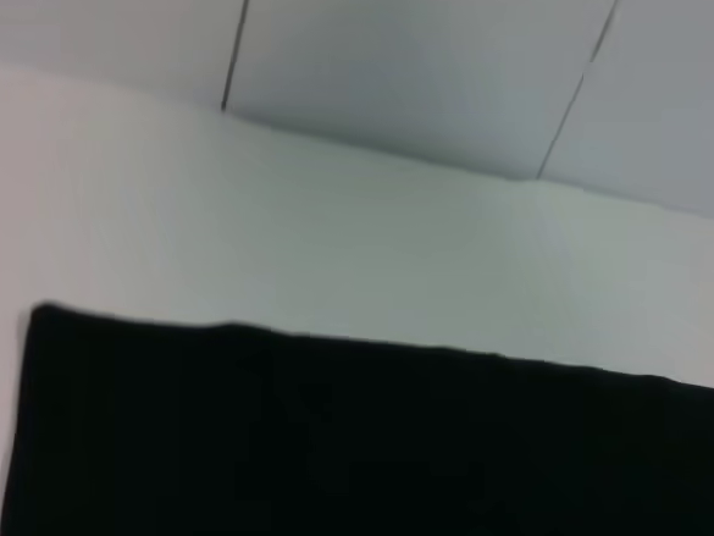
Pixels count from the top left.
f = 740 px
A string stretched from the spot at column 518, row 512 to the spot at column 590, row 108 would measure 0.60 metres.
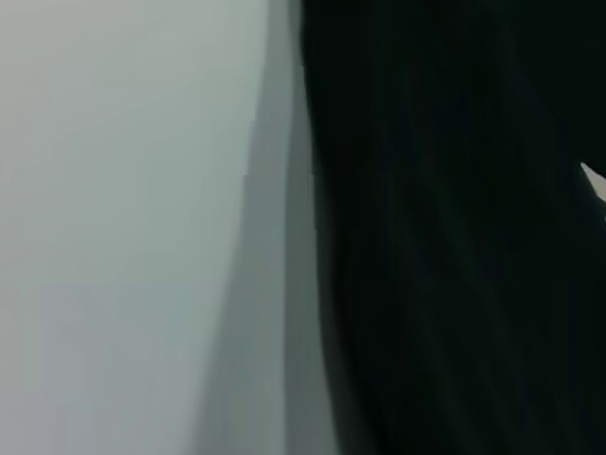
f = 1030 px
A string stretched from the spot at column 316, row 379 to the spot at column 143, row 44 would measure 0.07 metres.
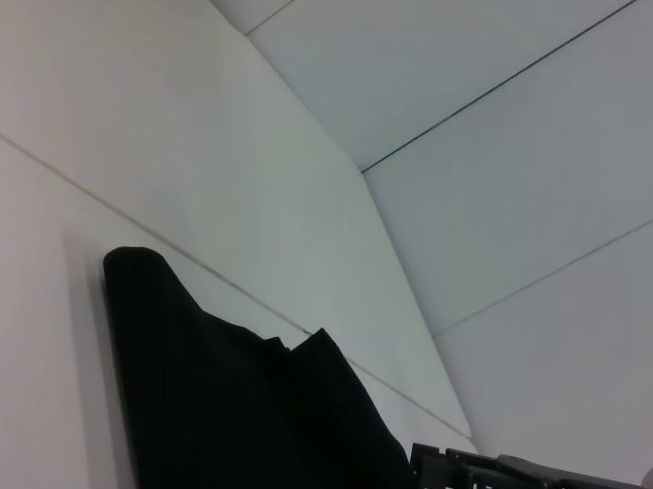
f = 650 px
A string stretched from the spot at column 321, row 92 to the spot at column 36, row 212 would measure 0.83 metres.
